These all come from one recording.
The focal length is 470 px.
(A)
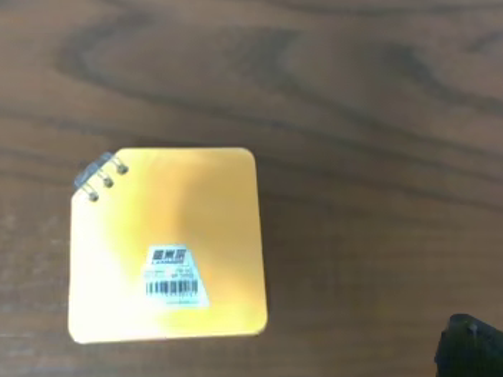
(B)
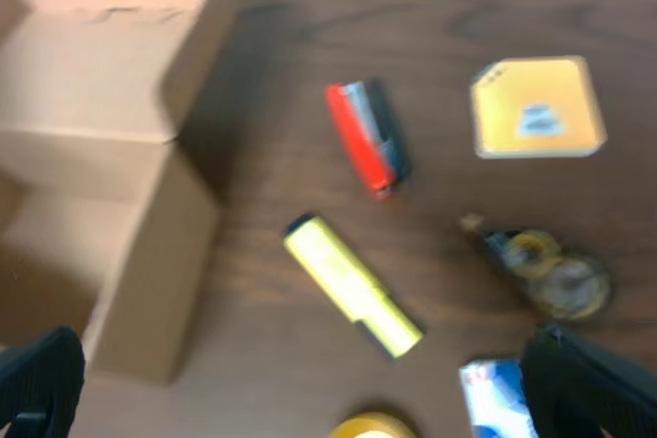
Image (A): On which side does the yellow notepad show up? Left.
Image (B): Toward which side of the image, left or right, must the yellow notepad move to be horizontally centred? Left.
